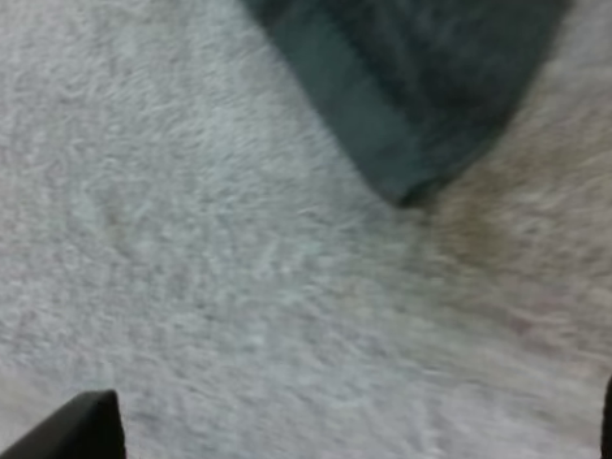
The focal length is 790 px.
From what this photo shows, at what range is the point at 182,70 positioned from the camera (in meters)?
0.234

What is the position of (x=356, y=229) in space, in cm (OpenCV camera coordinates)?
(1.3, 0.0, 21.2)

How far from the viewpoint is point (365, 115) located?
20.9 cm

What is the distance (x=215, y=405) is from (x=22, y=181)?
98 mm

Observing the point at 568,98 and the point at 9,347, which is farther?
the point at 9,347

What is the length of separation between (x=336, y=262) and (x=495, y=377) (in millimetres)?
51

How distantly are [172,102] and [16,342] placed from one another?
0.326 feet

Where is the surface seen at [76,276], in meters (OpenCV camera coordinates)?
(-0.073, 0.015, 0.253)

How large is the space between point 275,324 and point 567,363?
3.11 inches

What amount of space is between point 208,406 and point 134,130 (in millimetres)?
86

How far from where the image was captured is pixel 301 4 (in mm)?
215

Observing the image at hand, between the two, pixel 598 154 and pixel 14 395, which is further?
pixel 14 395

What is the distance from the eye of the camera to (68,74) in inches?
9.89

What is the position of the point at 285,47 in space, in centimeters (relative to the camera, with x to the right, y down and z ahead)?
(-0.5, -4.9, 21.9)

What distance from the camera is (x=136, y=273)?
0.797 ft

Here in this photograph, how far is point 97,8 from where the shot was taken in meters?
0.245

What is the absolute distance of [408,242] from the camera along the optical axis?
8.11 inches

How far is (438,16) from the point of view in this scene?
0.198 meters

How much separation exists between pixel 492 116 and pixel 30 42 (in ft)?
0.490

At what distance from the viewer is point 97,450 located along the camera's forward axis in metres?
0.097
